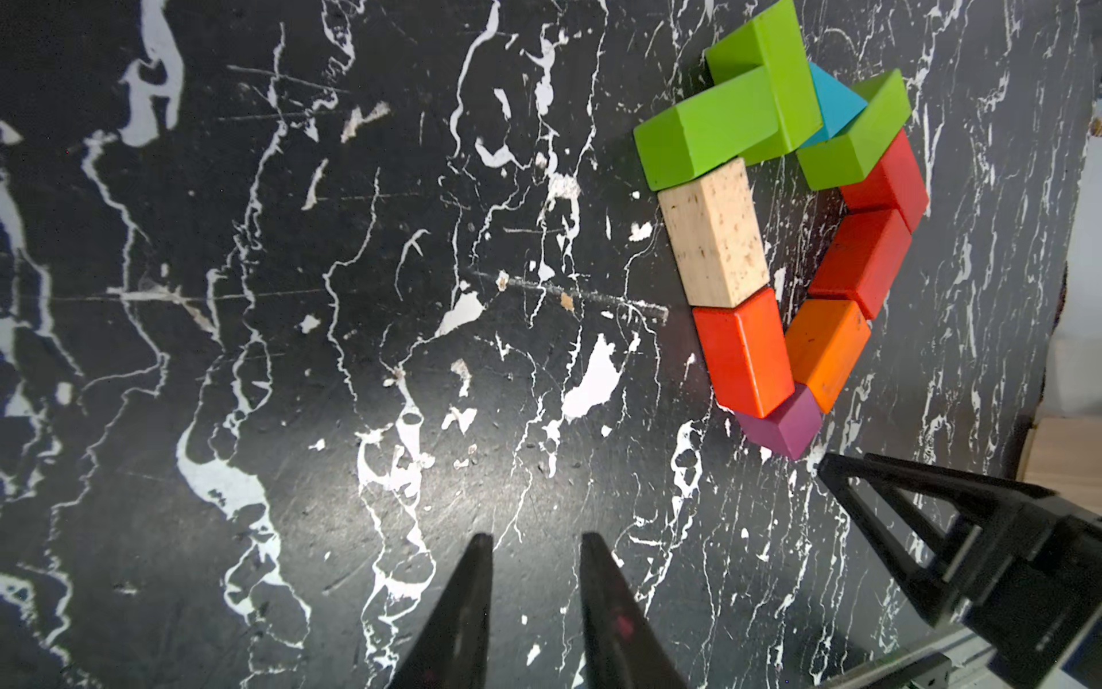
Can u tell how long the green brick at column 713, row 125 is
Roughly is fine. About 0.06 m.
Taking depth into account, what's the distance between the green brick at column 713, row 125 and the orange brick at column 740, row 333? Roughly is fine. About 0.09 m.
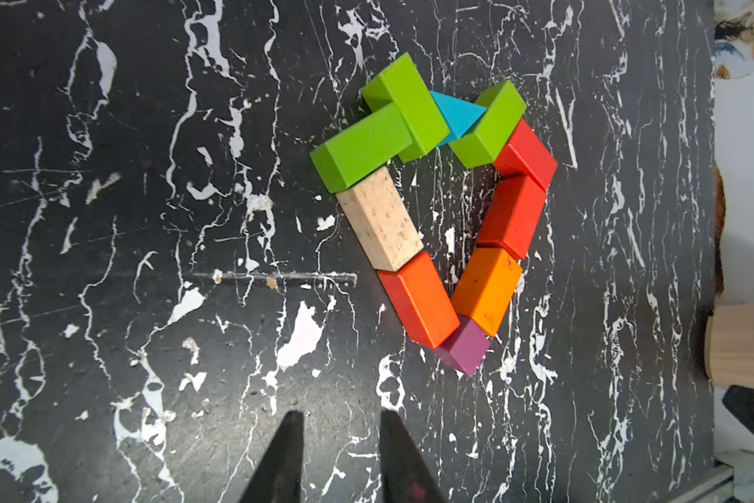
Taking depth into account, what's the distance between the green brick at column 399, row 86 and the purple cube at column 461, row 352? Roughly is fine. About 0.18 m.
